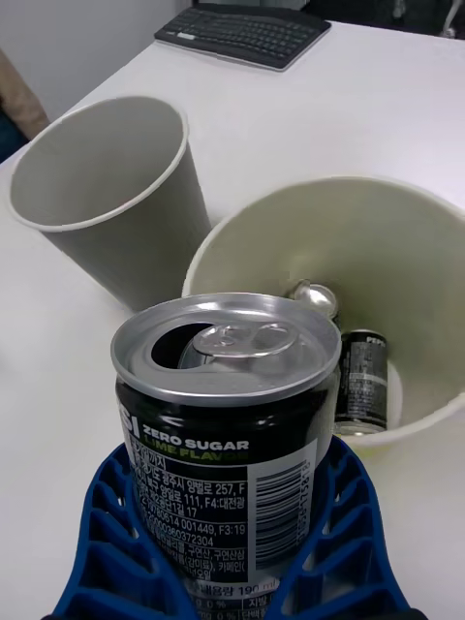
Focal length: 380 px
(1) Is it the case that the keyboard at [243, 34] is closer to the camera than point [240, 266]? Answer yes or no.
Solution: No.
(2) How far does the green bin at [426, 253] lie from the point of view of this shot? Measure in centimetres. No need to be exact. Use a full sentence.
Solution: In camera coordinates, the green bin at [426, 253] has a depth of 29 centimetres.
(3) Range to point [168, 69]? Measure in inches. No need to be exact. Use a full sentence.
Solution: Point [168, 69] sits 35 inches from the camera.
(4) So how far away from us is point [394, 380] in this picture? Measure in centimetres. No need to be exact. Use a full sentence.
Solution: Point [394, 380] lies at roughly 42 centimetres from the camera.
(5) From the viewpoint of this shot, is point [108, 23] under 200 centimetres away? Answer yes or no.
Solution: Yes.
